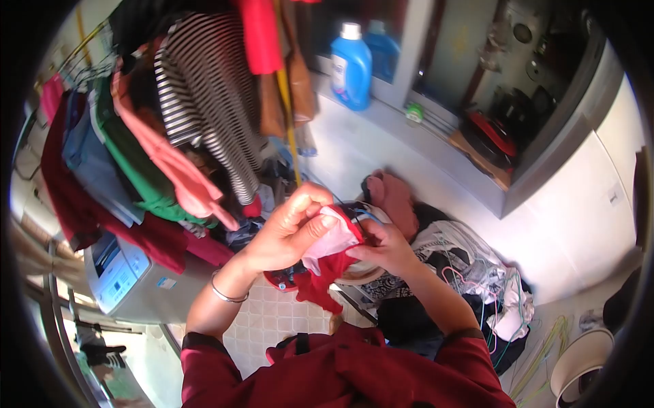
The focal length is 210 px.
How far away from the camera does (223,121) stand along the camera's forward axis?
44.1cm

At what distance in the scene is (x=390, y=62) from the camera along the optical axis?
0.643m

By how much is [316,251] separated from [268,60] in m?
0.480

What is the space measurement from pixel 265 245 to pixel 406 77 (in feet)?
2.129

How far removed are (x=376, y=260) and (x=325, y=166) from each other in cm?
84.7

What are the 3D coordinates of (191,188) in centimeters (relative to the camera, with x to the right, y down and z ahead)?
(-30.1, -2.3, 38.2)

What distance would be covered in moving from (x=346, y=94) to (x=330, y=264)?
58.1cm

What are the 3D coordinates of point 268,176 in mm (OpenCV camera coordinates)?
(-413, -146, 1340)

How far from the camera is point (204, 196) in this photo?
424mm

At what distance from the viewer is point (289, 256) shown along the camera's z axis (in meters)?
0.206

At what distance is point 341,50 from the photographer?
53.4 cm

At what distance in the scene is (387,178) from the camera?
0.682 metres

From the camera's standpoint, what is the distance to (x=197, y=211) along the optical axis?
1.447 ft

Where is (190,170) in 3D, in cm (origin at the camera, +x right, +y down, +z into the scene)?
(-28.5, -5.8, 35.4)

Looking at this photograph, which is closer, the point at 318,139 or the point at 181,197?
the point at 181,197

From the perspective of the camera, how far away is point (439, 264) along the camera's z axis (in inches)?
21.37

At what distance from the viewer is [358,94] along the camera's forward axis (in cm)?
62.1

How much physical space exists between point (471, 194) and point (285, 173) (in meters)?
1.037

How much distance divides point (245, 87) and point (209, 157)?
25.9cm
